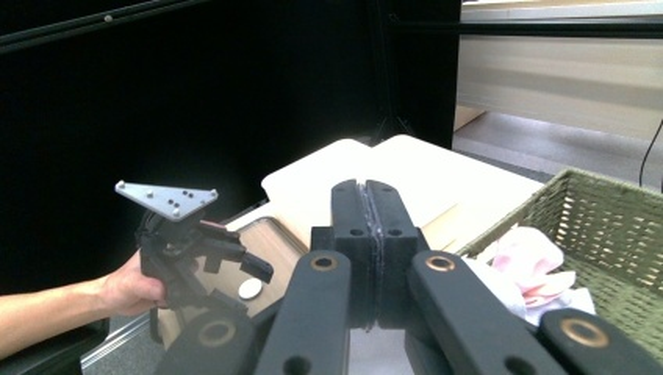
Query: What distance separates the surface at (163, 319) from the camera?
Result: about 0.484 m
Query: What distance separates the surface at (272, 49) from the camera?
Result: about 1.376 m
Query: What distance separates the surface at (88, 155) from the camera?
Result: about 1.139 m
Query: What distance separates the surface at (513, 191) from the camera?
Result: about 0.552 m
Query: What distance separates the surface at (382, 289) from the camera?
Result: about 0.083 m
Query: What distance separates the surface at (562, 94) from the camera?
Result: about 1.420 m
